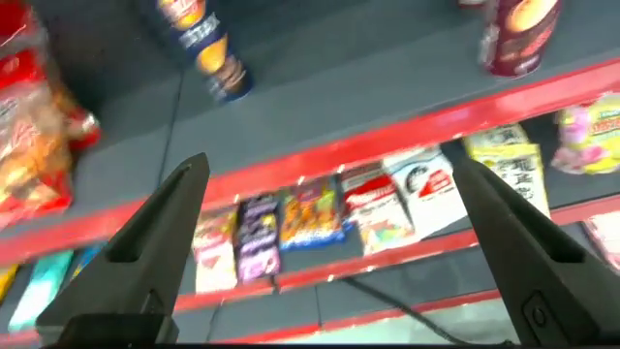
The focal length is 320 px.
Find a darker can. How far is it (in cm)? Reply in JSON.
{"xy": [201, 34], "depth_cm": 42.4}
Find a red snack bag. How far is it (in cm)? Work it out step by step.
Position in the image: (35, 156)
Opposite edges: (35, 58), (35, 215)
Size in pixels = 215 - 58 = 157 px
Real size ≈ 25.6 cm
Distance = focal length · real size / size in pixels = 320 · 25.6 / 157 = 52.2 cm
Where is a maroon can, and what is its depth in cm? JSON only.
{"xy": [521, 19], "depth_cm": 31.0}
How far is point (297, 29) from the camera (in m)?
0.58
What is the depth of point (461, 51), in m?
0.41
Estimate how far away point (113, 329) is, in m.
0.06
